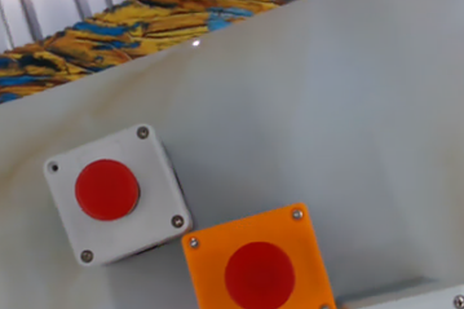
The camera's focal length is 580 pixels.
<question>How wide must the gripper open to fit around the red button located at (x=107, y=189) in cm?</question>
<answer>3.5 cm</answer>
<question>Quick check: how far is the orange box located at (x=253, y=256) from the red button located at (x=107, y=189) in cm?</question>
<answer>9.0 cm</answer>
